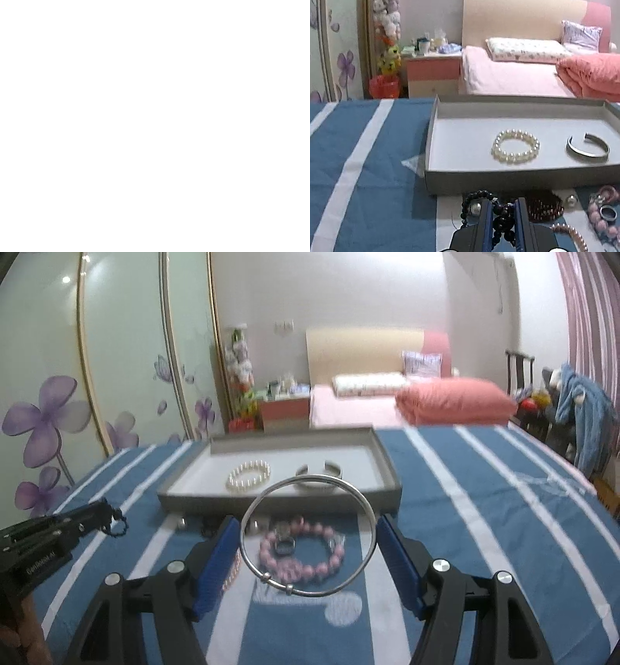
Prompt: Is it more than 90 centimetres from the camera to the spot at pixel x=347, y=14?
1. No
2. Yes
Response: 2

Prompt: What's the depth to the bed at pixel x=546, y=73?
1. 167.2 centimetres
2. 308.0 centimetres
Response: 1

Prompt: Report the point-to-point distance between the spot at pixel x=347, y=14 and the small pearl at pixel x=571, y=201.
1. 373.4 centimetres
2. 194.7 centimetres
Response: 2

Prompt: Checking: how far is the silver cuff at pixel x=588, y=148 from the bed at pixel x=546, y=73?
1. 267.2 centimetres
2. 143.4 centimetres
3. 497.8 centimetres
Response: 2

Prompt: How much distance lies between the grey tray at pixel x=546, y=179 and the spot at pixel x=559, y=27, point to point?
1. 1010.7 centimetres
2. 106.4 centimetres
3. 477.2 centimetres
4. 225.3 centimetres
Response: 4

Prompt: Let me know the depth of the grey tray at pixel x=546, y=179.
1. 46.7 centimetres
2. 25.9 centimetres
Response: 2

Prompt: What's farther from the viewpoint: the silver cuff at pixel x=588, y=148 or the small pearl at pixel x=571, y=201?
1. the small pearl
2. the silver cuff
Response: 2

Prompt: Are the camera and the spot at pixel x=559, y=27 separated by more than 100 centimetres?
1. Yes
2. No
Response: 1

